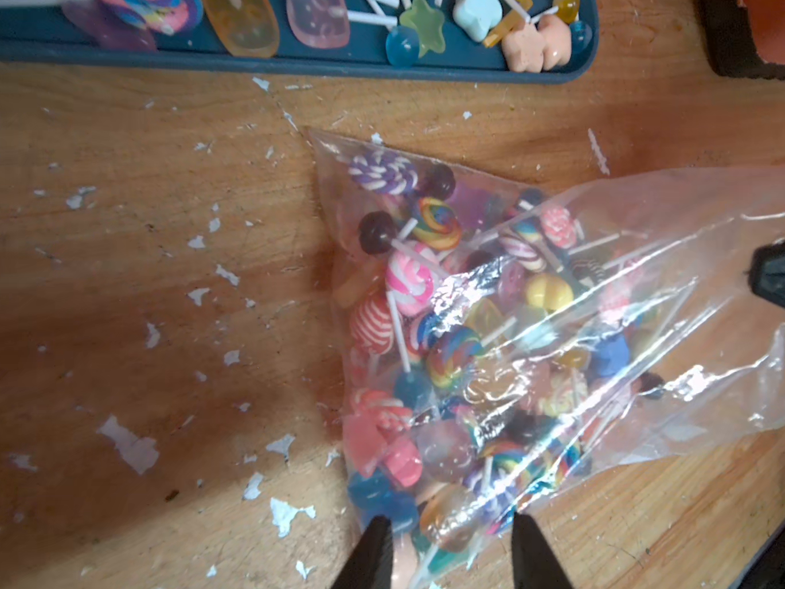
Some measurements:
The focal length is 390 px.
Measured from the fingertips, the tray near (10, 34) is 7.0 inches away.
The arm's lateral step to align the jaws with the ziploc bag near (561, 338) is 1.6 inches right.
According to the wrist camera, the ziploc bag sits relative to the claw's center line at 0.7 inches up.
